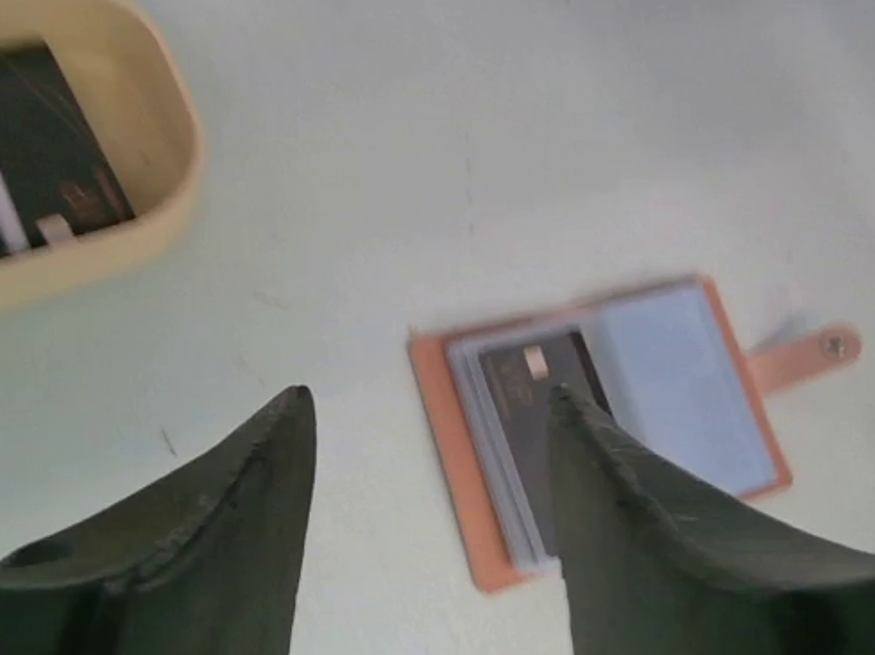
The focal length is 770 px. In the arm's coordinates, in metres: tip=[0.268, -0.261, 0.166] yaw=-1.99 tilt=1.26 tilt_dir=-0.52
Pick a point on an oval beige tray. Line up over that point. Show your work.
Oval beige tray: pixel (101, 34)
Going straight down, the gripper lands at: (304, 503)
Offset right in the image ≈ -0.093 m
Offset up in the image ≈ 0.167 m
Image right, in the arm's axes = (cos(yaw), sin(yaw)) = (cos(-1.99), sin(-1.99)) = (-0.407, -0.913)
Image up, in the arm's axes = (-sin(yaw), cos(yaw)) = (0.913, -0.407)
Move = offset right × image right + offset up × image up = -0.093 × (-0.407, -0.913) + 0.167 × (0.913, -0.407) = (0.190, 0.017) m
Goal = tip + move = (0.268, -0.261) + (0.190, 0.017) = (0.458, -0.244) m
Distance to move = √(0.190² + 0.017²) = 0.191 m
Lined up before moving (within 0.02 m)? 0.191 ≥ 0.02, so no
